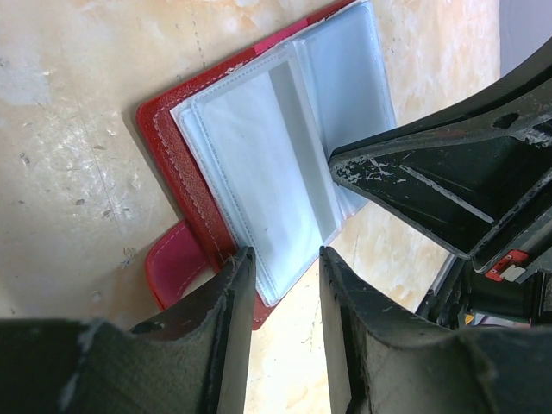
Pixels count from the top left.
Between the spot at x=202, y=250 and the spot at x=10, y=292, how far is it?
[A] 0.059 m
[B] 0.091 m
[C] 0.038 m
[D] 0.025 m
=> [A]
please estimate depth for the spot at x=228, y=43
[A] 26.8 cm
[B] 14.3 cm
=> [B]
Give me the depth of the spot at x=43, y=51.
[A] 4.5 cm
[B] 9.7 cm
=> [B]
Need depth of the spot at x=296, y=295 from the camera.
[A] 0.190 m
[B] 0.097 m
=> [A]
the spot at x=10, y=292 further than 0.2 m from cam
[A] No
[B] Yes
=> [A]
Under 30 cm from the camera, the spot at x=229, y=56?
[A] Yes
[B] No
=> [A]
